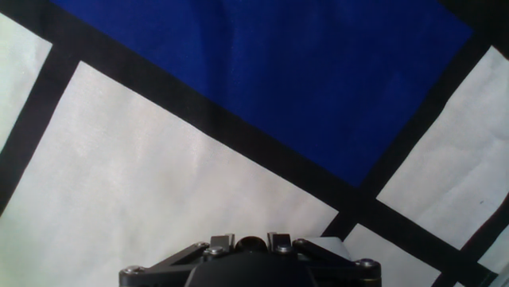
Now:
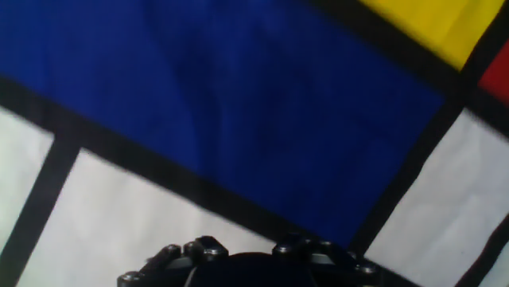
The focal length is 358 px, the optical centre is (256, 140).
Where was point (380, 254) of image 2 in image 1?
[393, 199]
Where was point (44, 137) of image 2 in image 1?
[42, 44]
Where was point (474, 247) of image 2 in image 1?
[493, 199]
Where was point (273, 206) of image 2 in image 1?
[282, 138]
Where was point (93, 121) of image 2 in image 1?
[94, 29]
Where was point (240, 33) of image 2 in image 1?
out of view
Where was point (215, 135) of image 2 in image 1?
[225, 55]
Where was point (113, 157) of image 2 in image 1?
[114, 72]
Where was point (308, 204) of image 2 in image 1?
[320, 139]
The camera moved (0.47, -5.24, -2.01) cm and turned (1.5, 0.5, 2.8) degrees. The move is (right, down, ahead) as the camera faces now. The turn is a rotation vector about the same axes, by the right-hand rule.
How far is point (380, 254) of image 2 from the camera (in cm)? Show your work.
In image 1: (393, 199)
Lens distortion: small
With the camera's turn undone = (393, 199) rotated by (-1.5, -0.5, -2.8) degrees = (393, 202)
Shift in y = 202 - 254 = -52 px
Pixels from centre = 202 - 140 = 62 px
Depth = (focal length * move down - pixels from centre * move ahead) / shift = (358 * (-5.24) - 62 * (-2.01)) / (-52) = (-1875.92 - (-124.62)) / (-52) = -1751.3 / (-52) = 33.7 cm
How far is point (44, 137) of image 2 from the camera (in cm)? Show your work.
In image 1: (42, 44)
Lens distortion: small
With the camera's turn undone = (42, 44) rotated by (-1.5, -0.5, -2.8) degrees = (35, 64)
Shift in y = 64 - 137 = -73 px
Pixels from centre = 64 - 140 = -76 px
Depth = (focal length * move down - pixels from centre * move ahead) / shift = (358 * (-5.24) - (-76) * (-2.01)) / (-73) = (-1875.92 - 152.76) / (-73) = -2028.68 / (-73) = 27.8 cm
